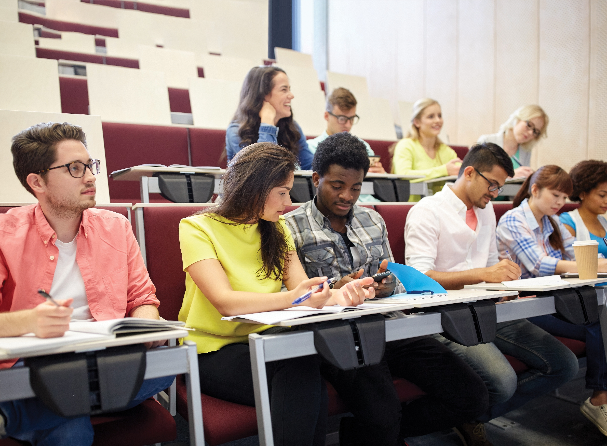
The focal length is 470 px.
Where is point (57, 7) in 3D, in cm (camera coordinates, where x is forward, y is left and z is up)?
(332, 174, 152)

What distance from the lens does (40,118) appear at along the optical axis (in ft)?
4.73

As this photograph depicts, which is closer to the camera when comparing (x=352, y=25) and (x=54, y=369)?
(x=54, y=369)

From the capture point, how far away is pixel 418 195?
2072 mm

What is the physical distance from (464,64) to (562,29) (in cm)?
76

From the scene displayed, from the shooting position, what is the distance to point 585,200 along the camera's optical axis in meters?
1.84

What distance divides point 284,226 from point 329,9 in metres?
4.26

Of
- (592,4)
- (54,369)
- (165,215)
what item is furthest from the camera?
(592,4)

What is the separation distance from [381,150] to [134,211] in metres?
1.73

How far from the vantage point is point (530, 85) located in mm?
2834

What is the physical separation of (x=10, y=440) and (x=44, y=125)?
56 centimetres

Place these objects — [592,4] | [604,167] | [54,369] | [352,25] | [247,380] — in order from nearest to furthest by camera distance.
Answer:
[54,369] < [247,380] < [604,167] < [592,4] < [352,25]

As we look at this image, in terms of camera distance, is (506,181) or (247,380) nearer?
(247,380)

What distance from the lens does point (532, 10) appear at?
2834 mm

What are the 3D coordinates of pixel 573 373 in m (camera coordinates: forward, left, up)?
(1.25, -0.72, -0.40)

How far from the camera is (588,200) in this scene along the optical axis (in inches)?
71.9

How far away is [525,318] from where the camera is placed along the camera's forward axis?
1104 millimetres

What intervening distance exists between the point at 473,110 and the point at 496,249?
1.98 m

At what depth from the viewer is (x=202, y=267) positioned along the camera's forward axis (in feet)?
3.10

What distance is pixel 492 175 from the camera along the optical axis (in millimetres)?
1450

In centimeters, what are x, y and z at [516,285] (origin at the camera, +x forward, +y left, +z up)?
(109, -49, -14)

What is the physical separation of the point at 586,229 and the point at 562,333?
543mm

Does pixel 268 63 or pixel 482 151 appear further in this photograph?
pixel 268 63
